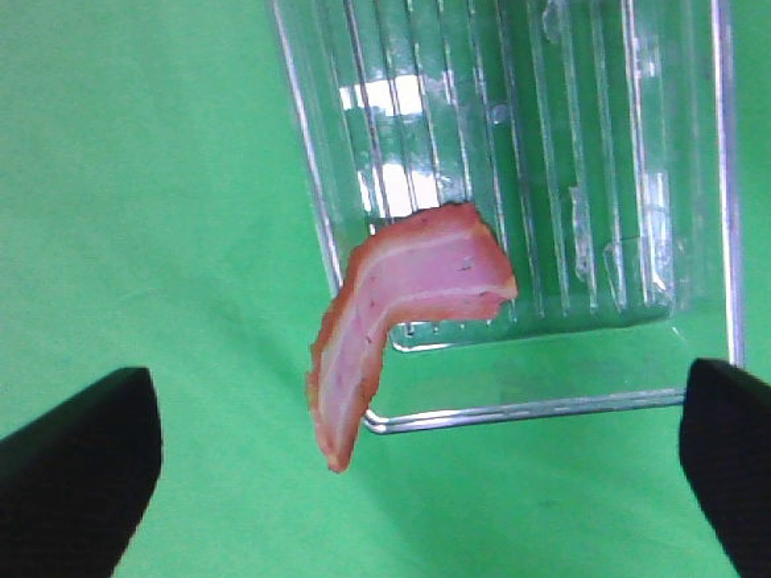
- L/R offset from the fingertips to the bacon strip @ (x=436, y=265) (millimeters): 9 to the right
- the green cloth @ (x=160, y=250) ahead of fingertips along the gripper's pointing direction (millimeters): 150
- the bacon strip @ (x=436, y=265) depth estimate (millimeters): 261
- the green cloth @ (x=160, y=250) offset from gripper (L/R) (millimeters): 105 to the left
